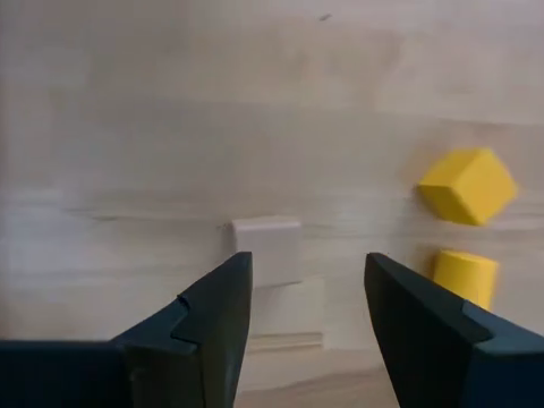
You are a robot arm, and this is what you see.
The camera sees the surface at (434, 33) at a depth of 0.201 m.
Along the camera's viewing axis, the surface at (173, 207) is 0.185 m out.
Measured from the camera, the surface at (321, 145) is 0.196 m away.
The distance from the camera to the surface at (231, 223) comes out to 0.192 m.
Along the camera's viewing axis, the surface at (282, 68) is 0.188 m out.
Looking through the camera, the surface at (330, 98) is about 0.194 m away.
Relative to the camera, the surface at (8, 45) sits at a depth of 0.165 m.
